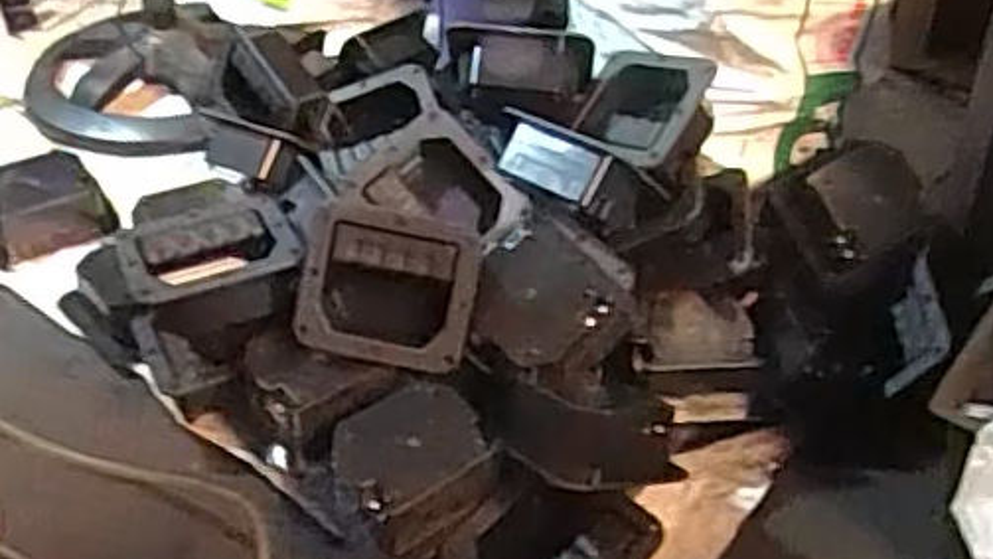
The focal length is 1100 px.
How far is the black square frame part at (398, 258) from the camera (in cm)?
97.1
